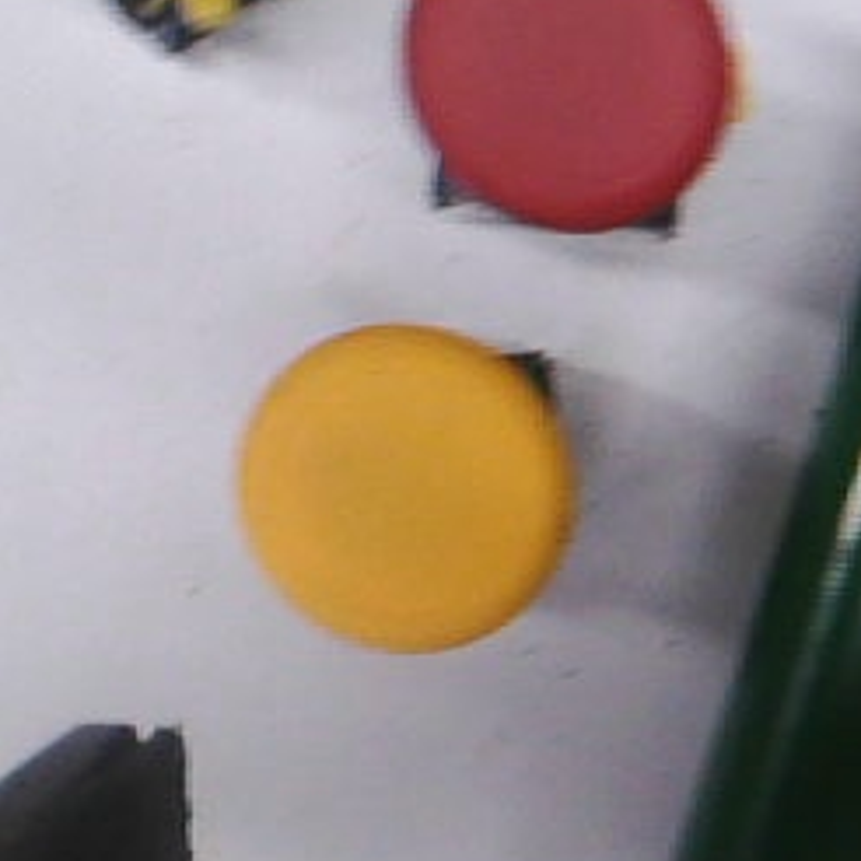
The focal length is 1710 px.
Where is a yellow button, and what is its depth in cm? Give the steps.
Location: (407, 491)
Opposite edges: (236, 490), (575, 490)
Apparent size = 575 − 236 = 339 px
Real size ≈ 3.8 cm
Distance = focal length × real size ÷ apparent size = 1710 × 3.8 ÷ 339 = 19.2 cm
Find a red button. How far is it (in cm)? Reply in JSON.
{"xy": [568, 64], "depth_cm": 19.4}
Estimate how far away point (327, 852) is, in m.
0.271
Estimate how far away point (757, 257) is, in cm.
27.1
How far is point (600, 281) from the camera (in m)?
0.269
